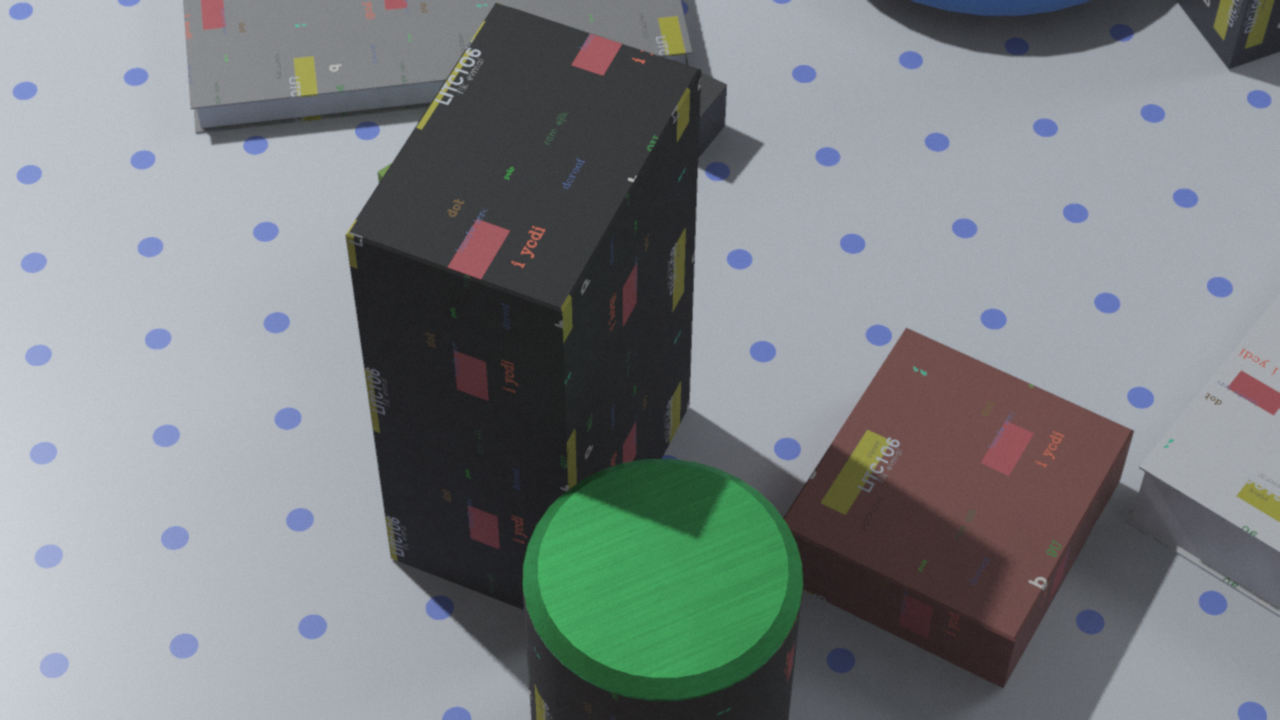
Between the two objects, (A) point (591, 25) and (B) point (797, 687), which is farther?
(A) point (591, 25)

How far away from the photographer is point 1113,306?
0.871 metres

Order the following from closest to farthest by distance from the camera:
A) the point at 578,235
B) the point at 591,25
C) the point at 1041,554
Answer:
the point at 578,235 < the point at 1041,554 < the point at 591,25

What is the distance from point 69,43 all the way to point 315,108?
9.8cm

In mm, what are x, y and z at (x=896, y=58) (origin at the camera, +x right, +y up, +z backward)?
(93, 109, -936)

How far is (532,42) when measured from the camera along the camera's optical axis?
2.356 feet

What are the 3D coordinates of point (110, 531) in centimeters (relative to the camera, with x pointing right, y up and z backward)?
(-16.7, -5.4, -81.7)

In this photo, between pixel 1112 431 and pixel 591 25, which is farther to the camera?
pixel 591 25

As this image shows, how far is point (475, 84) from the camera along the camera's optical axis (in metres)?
0.709

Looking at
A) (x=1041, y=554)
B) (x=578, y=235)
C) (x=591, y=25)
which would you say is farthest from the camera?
(x=591, y=25)

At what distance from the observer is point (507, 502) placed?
75.2cm

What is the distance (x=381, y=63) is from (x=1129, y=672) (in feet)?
1.104

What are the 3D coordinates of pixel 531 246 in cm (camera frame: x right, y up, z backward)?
(-2.8, 3.0, -67.6)

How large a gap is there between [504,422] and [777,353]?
6.46 inches

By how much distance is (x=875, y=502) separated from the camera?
789mm

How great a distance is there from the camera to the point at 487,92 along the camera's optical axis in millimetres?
707

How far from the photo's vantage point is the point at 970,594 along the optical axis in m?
0.770

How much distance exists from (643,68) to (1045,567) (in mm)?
197

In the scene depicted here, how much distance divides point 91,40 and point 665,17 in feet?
0.683

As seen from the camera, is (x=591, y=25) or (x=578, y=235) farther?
(x=591, y=25)

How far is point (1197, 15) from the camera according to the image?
37.02 inches

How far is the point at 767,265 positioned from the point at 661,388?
0.322ft

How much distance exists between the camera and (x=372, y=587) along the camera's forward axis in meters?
0.805
